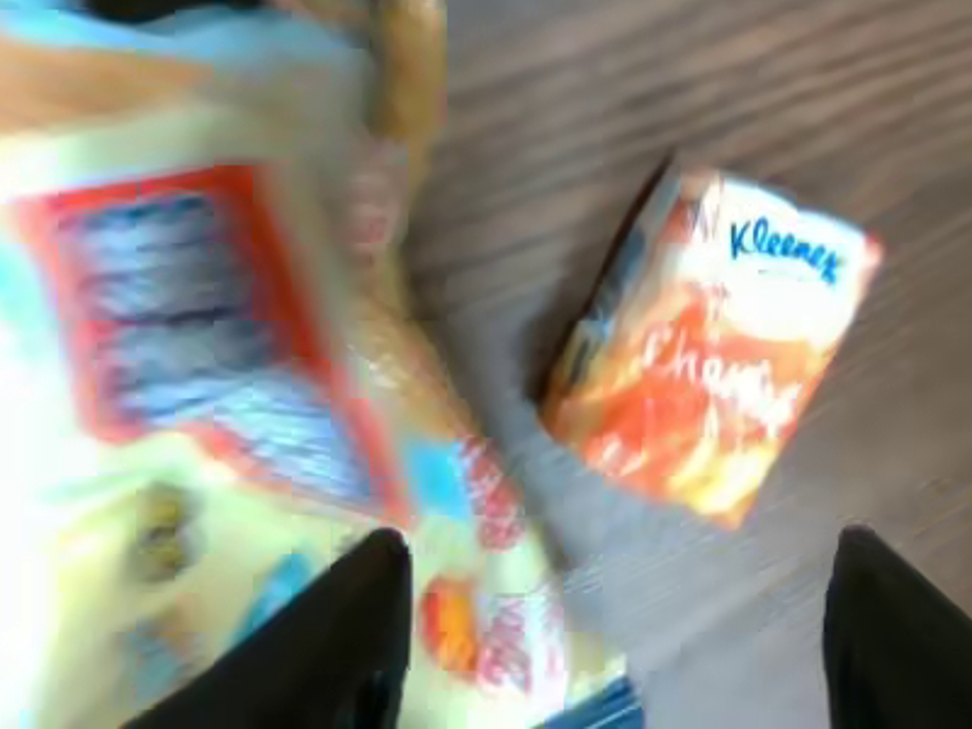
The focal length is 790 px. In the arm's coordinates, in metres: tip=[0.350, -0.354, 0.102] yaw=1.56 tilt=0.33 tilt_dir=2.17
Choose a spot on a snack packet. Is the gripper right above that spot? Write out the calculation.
Snack packet: pixel (190, 363)
Spot straight below the gripper: (491, 327)
Offset right in the image: about -0.051 m
Offset up in the image: about 0.017 m (measured in the arm's xy plane; from this camera angle, the point appears below the landing spot)
Image right, in the arm's axes = (cos(yaw), sin(yaw)) = (cos(1.56), sin(1.56)) = (0.011, 1.000)
Image up, in the arm's axes = (-sin(yaw), cos(yaw)) = (-1.000, 0.011)
Move = offset right * image right + offset up * image up = -0.051 * (0.011, 1.000) + 0.017 * (-1.000, 0.011) = (-0.018, -0.051) m
Target = tip + move = (0.350, -0.354) + (-0.018, -0.051) = (0.332, -0.405) m
Length of the move = sqrt((-0.018)^2 + (-0.051)^2) = 0.054 m
Lined up (within 0.02 m)? 0.054 >= 0.02, so no
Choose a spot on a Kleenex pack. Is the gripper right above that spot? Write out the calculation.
Kleenex pack: pixel (713, 341)
Spot straight below the gripper: (491, 327)
Offset right in the image: about 0.043 m
Offset up in the image: about 0.002 m
Image right, in the arm's axes = (cos(yaw), sin(yaw)) = (cos(1.56), sin(1.56)) = (0.011, 1.000)
Image up, in the arm's axes = (-sin(yaw), cos(yaw)) = (-1.000, 0.011)
Move = offset right * image right + offset up * image up = 0.043 * (0.011, 1.000) + 0.002 * (-1.000, 0.011) = (-0.002, 0.043) m
Target = tip + move = (0.350, -0.354) + (-0.002, 0.043) = (0.348, -0.311) m
Length of the move = sqrt((-0.002)^2 + 0.043^2) = 0.043 m
Lined up (within 0.02 m)? 0.043 >= 0.02, so no
